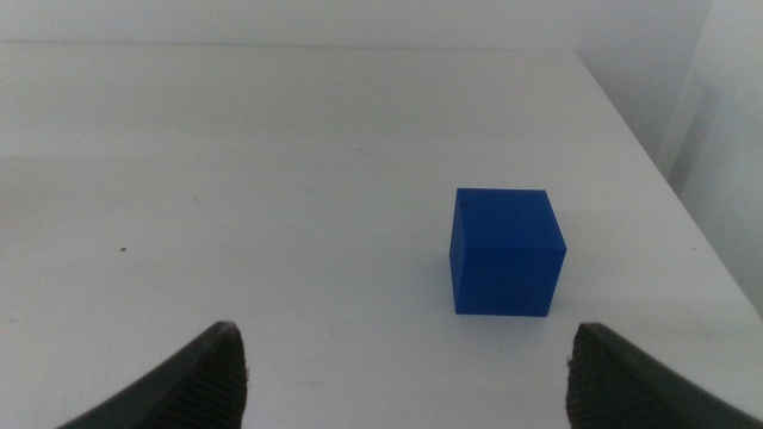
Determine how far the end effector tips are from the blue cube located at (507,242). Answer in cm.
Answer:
16.5 centimetres from the fingertips.
